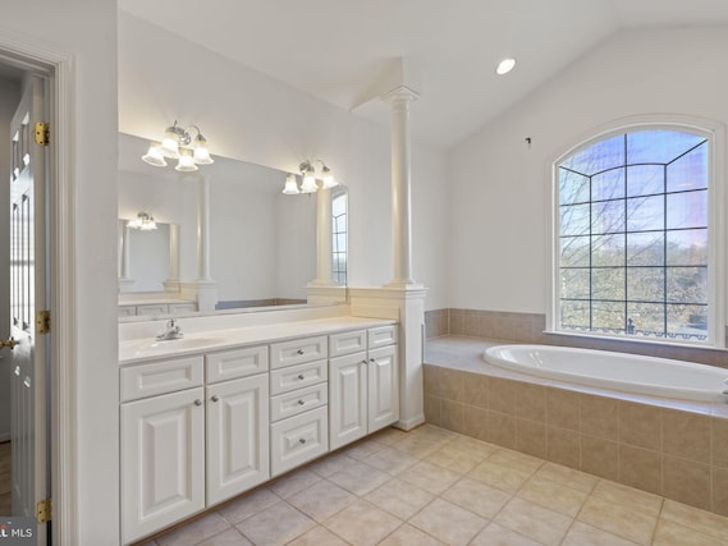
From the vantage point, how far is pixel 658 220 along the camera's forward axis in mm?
3298

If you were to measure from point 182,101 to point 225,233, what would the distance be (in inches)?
33.2

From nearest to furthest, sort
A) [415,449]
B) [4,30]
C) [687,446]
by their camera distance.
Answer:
[4,30] → [687,446] → [415,449]

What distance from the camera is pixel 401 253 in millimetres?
3011

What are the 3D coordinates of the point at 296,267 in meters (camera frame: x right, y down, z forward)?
(-0.53, -0.04, 3.00)

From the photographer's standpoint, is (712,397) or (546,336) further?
(546,336)

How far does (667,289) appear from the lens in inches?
128

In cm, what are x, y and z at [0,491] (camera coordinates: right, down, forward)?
(-200, 120, 211)

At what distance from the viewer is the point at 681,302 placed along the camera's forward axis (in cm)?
319

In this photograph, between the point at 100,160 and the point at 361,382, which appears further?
the point at 361,382

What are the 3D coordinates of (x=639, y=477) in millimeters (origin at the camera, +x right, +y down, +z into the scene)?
(1502, 1119, 2147)

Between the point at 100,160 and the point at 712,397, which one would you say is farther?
the point at 712,397

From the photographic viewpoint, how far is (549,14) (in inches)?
115

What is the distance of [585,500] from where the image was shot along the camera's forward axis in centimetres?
204

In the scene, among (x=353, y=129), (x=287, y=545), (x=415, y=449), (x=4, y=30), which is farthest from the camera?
(x=353, y=129)

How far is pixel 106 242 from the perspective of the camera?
1525 mm

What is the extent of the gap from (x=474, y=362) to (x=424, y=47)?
94.7 inches

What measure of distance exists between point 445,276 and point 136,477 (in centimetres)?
346

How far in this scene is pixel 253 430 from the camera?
201 centimetres

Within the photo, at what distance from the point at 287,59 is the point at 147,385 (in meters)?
2.30

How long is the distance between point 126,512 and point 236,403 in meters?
0.59

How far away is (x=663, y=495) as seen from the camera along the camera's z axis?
2.07 m

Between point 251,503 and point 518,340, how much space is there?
292cm
